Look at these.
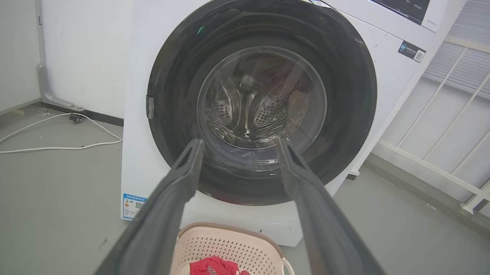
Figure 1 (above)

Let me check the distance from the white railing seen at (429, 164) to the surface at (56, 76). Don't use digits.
Two hundred fifty-five centimetres.
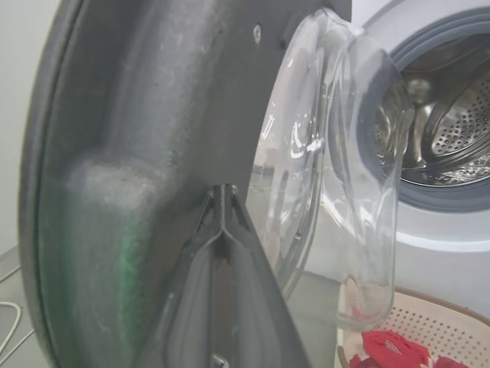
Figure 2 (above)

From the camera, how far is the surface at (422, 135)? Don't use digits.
Seventy-nine centimetres.
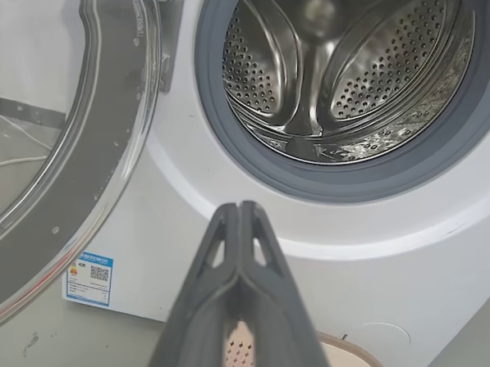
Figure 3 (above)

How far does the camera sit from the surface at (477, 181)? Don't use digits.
Forty-nine centimetres.
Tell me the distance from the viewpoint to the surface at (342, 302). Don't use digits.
Fifty-nine centimetres.
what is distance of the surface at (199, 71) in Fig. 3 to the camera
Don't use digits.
Forty-four centimetres.
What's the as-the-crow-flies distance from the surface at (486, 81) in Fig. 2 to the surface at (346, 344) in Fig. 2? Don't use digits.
Seventy-five centimetres.
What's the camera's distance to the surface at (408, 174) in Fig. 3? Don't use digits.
Forty-nine centimetres.
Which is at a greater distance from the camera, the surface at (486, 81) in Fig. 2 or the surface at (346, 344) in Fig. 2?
The surface at (486, 81) in Fig. 2.
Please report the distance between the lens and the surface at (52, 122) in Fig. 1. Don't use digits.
Ninety-three centimetres.
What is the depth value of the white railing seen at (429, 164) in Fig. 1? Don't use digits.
One hundred forty-two centimetres.
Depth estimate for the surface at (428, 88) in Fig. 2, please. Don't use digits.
Seventy-two centimetres.
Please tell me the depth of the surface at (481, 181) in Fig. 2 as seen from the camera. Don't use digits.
Forty-nine centimetres.
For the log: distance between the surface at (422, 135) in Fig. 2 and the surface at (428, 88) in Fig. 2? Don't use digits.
Fourteen centimetres.
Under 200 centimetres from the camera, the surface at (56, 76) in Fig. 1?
Yes.
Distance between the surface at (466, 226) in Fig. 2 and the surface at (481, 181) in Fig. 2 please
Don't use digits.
Nine centimetres.
